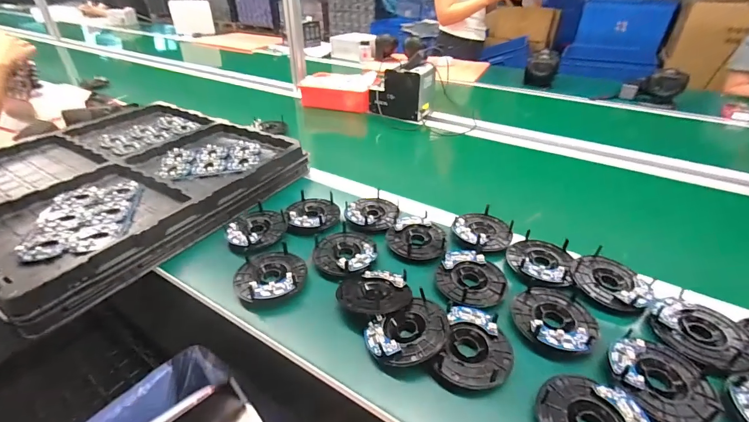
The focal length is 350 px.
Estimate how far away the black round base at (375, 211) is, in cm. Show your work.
Edges: (343, 211), (399, 211)
Physical span ≈ 10.3 cm
Apparent span = 399 - 343 = 56 px
Distance = focal length × physical span / apparent span = 350 × 10.3 / 56 = 64.4 cm
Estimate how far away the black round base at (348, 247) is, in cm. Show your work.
Edges: (312, 252), (377, 252)
Physical span ≈ 10.2 cm
Apparent span = 377 - 312 = 65 px
Distance = focal length × physical span / apparent span = 350 × 10.2 / 65 = 54.9 cm
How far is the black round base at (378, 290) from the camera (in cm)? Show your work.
Edges: (336, 298), (409, 287)
Physical span ≈ 10.2 cm
Apparent span = √((409 - 336)² + (298 - 287)²) = 74 px
Distance = focal length × physical span / apparent span = 350 × 10.2 / 74 = 48.2 cm
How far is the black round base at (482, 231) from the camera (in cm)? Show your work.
Edges: (451, 228), (512, 228)
Physical span ≈ 10.5 cm
Apparent span = 512 - 451 = 61 px
Distance = focal length × physical span / apparent span = 350 × 10.5 / 61 = 60.2 cm
